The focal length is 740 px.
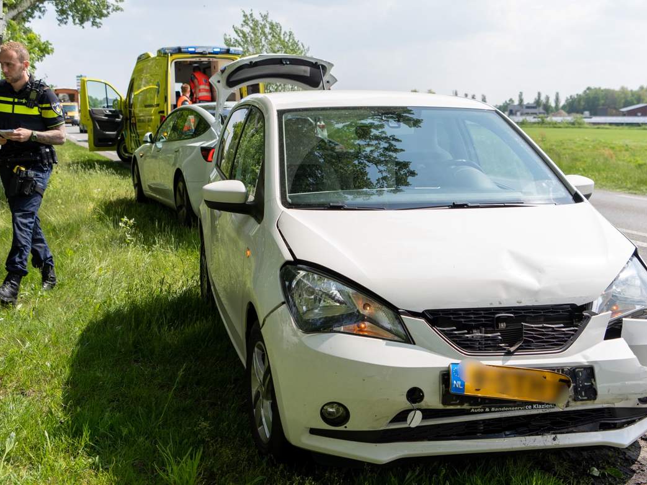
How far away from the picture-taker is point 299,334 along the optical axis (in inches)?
106

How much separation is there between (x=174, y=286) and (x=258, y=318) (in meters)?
2.98

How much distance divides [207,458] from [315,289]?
960mm

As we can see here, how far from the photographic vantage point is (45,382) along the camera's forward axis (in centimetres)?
399

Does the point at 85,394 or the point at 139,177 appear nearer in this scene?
the point at 85,394

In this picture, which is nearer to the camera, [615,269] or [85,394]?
[615,269]

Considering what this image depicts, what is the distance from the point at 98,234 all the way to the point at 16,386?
3.98 m

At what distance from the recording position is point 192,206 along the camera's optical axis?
26.6 ft

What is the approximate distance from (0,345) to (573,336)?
3.41 meters

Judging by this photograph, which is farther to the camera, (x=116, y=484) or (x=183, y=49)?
(x=183, y=49)

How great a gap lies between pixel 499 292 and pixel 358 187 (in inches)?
46.7

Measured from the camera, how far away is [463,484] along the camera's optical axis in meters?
2.87

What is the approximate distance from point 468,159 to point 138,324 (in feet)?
7.85

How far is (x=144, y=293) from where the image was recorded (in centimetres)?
541

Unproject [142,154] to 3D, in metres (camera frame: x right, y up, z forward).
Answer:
(-2.50, 1.21, 10.26)

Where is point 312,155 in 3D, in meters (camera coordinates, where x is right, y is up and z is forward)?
(-0.06, 0.44, 3.79)

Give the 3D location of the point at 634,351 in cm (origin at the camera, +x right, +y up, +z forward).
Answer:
(117, -41, 275)

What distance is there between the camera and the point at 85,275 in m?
6.00

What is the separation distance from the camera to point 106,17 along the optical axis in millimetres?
36054

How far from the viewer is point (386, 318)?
2.65 meters

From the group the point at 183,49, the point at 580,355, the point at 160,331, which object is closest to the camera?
the point at 580,355

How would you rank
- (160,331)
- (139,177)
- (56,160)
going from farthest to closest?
1. (139,177)
2. (56,160)
3. (160,331)

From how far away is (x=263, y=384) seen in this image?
3.06 m
